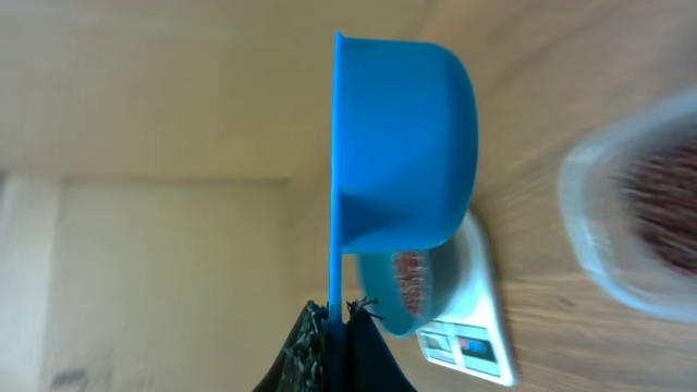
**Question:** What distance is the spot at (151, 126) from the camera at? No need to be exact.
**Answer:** Around 73 centimetres.

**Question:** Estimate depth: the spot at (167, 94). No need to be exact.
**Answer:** Around 63 centimetres.

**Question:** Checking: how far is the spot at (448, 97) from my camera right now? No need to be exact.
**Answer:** Around 10 centimetres.

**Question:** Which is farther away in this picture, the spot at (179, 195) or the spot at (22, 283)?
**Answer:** The spot at (179, 195).

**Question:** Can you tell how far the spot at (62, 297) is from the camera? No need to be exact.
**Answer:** Around 84 centimetres.

